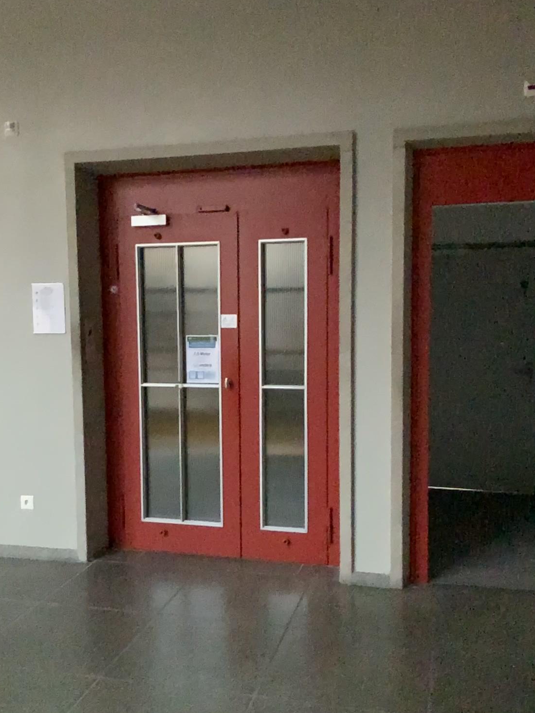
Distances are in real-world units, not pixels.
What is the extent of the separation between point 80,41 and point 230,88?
970mm

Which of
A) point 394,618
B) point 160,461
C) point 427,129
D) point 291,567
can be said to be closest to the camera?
point 394,618

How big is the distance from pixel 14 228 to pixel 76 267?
18.7 inches

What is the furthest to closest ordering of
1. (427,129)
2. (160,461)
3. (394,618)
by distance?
1. (160,461)
2. (427,129)
3. (394,618)

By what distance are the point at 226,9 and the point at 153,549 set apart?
3.20m

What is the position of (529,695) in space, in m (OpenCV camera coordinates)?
(1.03, 1.33, 3.06)

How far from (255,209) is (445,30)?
54.2 inches

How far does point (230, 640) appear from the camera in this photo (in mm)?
3536

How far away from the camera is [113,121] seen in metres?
4.50

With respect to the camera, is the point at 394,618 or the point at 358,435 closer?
the point at 394,618

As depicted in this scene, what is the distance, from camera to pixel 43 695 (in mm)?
3010

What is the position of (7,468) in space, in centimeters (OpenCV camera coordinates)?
(-164, 71, 480)

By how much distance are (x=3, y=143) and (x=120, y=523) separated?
2.44m

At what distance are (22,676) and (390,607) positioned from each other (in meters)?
1.83

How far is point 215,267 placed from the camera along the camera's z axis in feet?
15.4

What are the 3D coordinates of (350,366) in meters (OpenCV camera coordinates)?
(0.45, 0.06, 4.24)

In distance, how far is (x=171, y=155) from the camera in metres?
4.43

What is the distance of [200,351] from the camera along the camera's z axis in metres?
4.78

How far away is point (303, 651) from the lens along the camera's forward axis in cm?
343

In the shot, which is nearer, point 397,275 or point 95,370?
point 397,275

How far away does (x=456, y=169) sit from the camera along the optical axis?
417 cm

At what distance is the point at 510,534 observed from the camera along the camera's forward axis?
5039 millimetres

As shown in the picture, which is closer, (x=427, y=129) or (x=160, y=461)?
(x=427, y=129)
